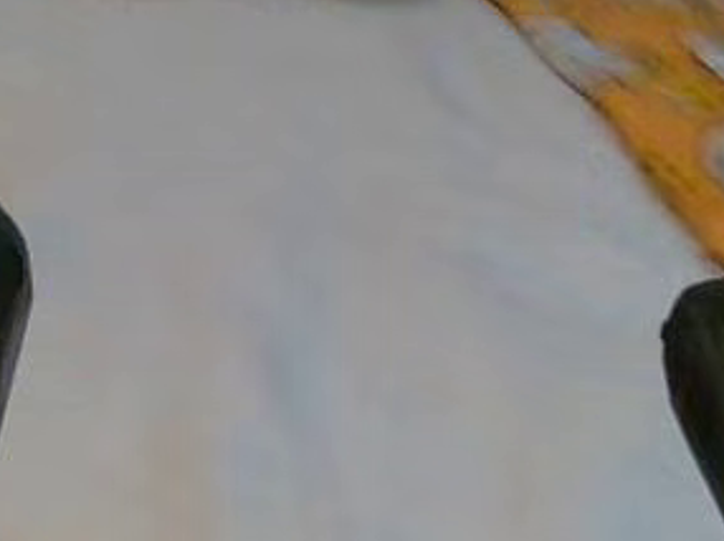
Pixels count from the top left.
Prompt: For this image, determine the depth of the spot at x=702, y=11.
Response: 116.3 cm

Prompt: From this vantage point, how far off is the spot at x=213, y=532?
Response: 37.3 cm

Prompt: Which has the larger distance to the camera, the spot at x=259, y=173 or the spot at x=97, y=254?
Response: the spot at x=259, y=173

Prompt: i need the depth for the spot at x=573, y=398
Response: 48.8 cm

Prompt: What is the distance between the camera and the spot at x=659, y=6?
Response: 114.9 cm

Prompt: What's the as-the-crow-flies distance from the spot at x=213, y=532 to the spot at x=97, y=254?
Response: 21.2 cm

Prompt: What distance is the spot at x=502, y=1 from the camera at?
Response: 111.3 cm

